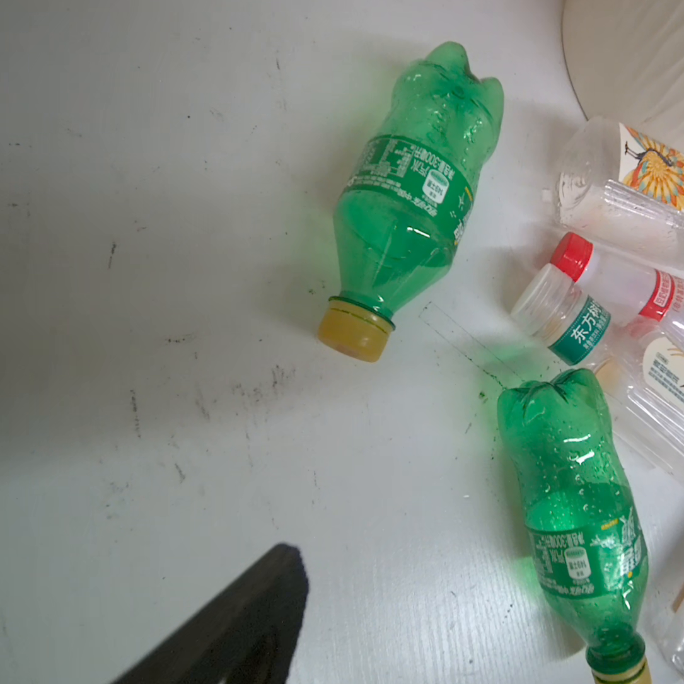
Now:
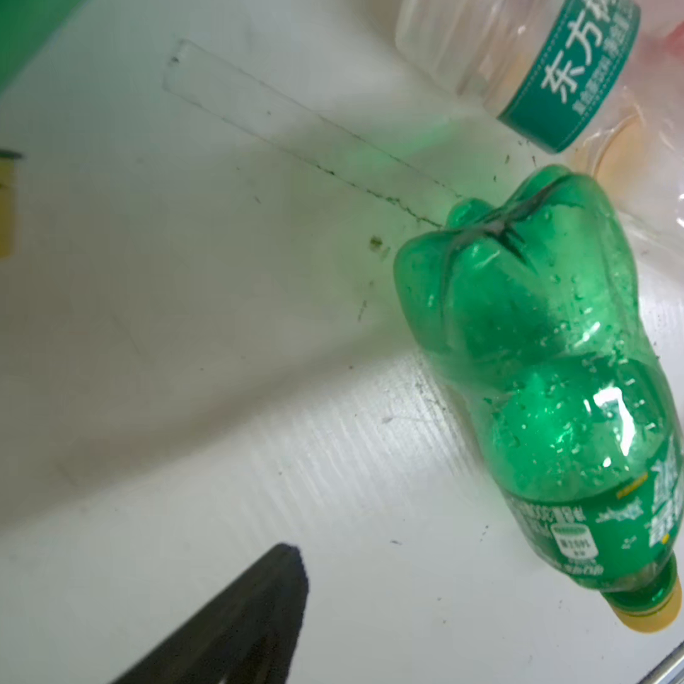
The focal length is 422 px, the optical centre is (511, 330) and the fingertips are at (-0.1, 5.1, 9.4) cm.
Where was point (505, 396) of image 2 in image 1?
[545, 462]
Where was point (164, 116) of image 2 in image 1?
[415, 326]
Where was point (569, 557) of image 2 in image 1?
[573, 578]
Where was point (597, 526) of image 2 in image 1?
[590, 548]
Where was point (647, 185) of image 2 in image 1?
[617, 385]
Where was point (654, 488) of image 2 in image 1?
[622, 532]
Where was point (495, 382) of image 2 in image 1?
[542, 455]
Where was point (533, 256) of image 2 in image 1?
[567, 397]
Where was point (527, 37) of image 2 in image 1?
[565, 320]
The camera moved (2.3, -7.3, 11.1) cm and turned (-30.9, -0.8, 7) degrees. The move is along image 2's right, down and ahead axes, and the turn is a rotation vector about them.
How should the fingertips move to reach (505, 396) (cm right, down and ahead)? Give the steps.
In image 1: (545, 462)
Lens distortion: small, but non-square pixels can throw off triangulation
Depth ≈ 10.4 cm
Right of the camera = (x - centre x) * depth / focal length = (505 - 511) * 10.4 / 422 = -0.1 cm
Down from the camera = (y - centre y) * depth / focal length = (396 - 330) * 10.4 / 422 = 1.6 cm
Offset = (right, down, depth) - fingertips = (-0.1, 1.6, 10.4) - (-0.1, 5.1, 9.4) = (0.0, -3.5, 1.0) cm
If I closed now, would that point be between the fingertips? no
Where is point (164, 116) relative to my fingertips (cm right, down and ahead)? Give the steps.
In image 1: (415, 326)
Lens distortion: small
Without the rotation = (415, 326) rotated by (30.9, 0.8, -7) degrees = (391, 88)
Shift in x = 391 - 164 = 227 px
Pixels from centre = 391 - 511 = -120 px
Depth = (focal length * move right - pixels from centre * move ahead) / shift = (422 * 2.3 - (-120) * 11.1) / 227 = (970.6 - (-1332)) / 227 = 2302.6 / 227 = 10.1 cm
Right of the camera ≈ -8.3 cm
Down from the camera ≈ -4.8 cm
Offset = (right, down, depth) - fingertips = (-8.3, -4.8, 10.1) - (-0.1, 5.1, 9.4) = (-8.2, -9.9, 0.7) cm
If I closed now, would that point be between the fingertips? no
